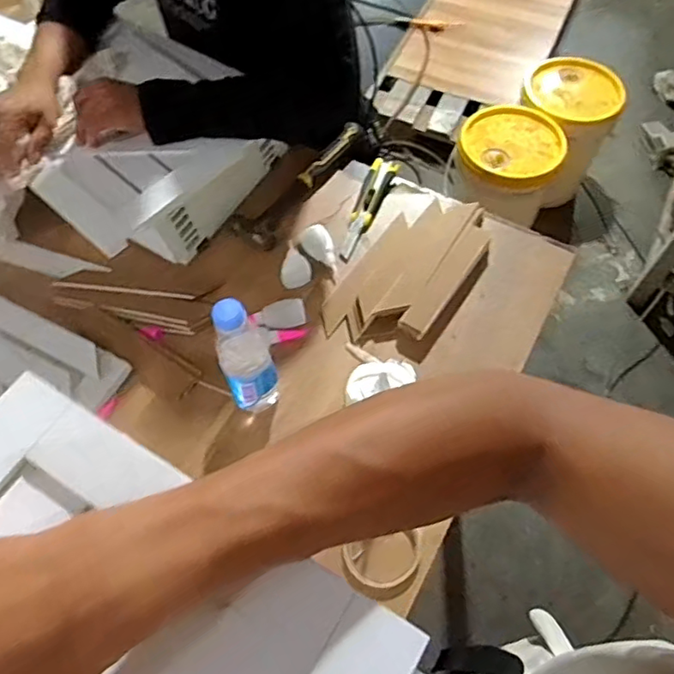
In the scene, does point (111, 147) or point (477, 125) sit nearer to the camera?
point (111, 147)

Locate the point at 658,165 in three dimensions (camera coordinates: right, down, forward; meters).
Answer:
(1.353, -0.719, 2.448)

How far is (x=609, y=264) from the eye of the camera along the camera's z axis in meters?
2.158

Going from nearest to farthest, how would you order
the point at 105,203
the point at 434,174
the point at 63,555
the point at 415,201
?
the point at 63,555 < the point at 105,203 < the point at 415,201 < the point at 434,174

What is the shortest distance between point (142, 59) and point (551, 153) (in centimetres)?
134.5

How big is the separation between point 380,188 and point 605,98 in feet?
4.685

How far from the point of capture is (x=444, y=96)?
2.311m

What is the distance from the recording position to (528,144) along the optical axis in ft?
5.932

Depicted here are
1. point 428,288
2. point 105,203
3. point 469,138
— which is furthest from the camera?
point 469,138

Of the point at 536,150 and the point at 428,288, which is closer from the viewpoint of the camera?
the point at 428,288

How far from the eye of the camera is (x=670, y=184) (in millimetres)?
2272

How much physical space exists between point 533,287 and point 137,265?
1.919 ft

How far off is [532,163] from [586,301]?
59.2 centimetres

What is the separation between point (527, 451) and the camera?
12.15 inches

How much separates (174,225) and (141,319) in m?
0.140

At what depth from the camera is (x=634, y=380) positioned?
1.967 m

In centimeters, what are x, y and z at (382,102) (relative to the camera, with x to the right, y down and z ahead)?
(18.2, -94.6, 235.1)

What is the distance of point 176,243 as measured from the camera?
840mm

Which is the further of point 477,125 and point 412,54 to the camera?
point 412,54

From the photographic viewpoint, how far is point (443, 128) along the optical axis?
89.71 inches

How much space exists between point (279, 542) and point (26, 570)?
10.1cm

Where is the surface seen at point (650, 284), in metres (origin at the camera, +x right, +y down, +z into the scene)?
(1.075, -0.181, 1.999)

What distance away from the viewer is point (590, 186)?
2.333 m
